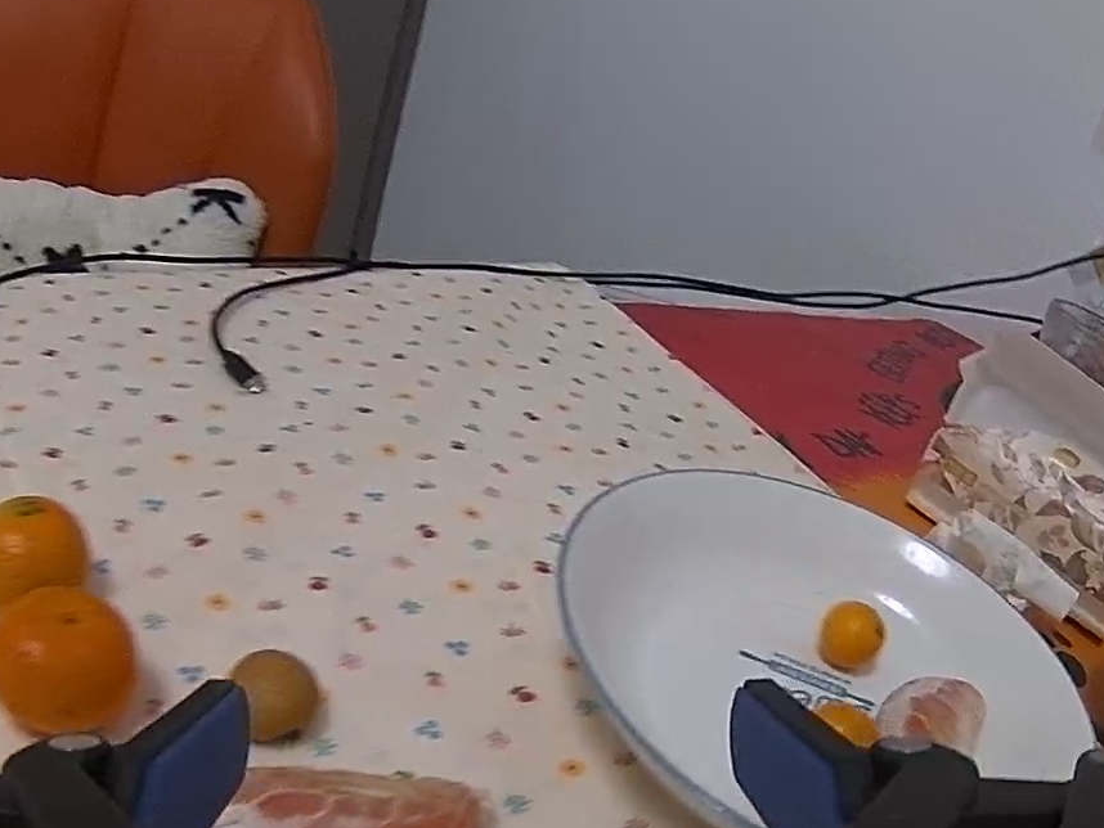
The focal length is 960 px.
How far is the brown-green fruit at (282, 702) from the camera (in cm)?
27.0
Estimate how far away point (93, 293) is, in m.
0.482
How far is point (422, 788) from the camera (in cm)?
24.3
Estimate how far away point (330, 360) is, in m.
0.481
